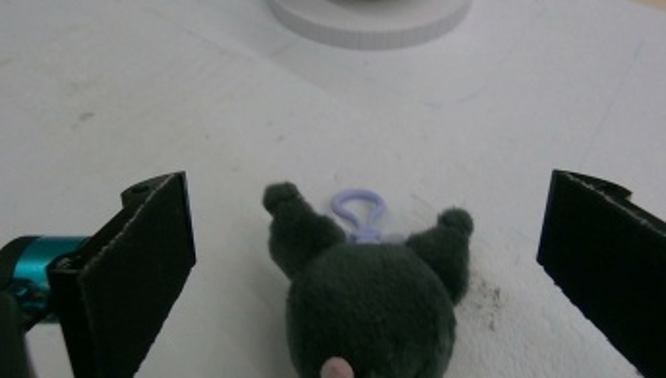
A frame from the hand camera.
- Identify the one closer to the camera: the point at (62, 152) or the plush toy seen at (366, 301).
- the plush toy seen at (366, 301)
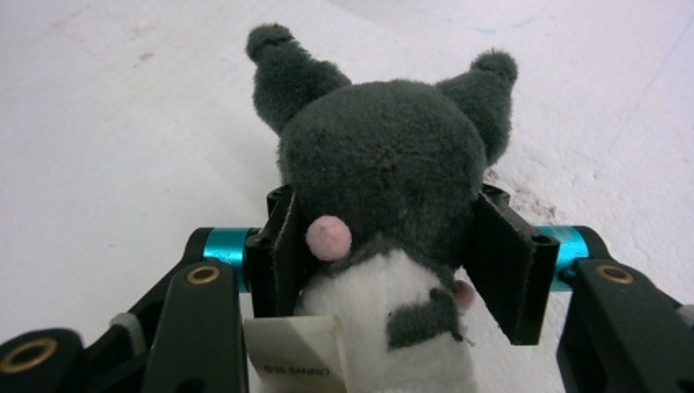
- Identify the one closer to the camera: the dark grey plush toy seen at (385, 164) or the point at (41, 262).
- the dark grey plush toy seen at (385, 164)
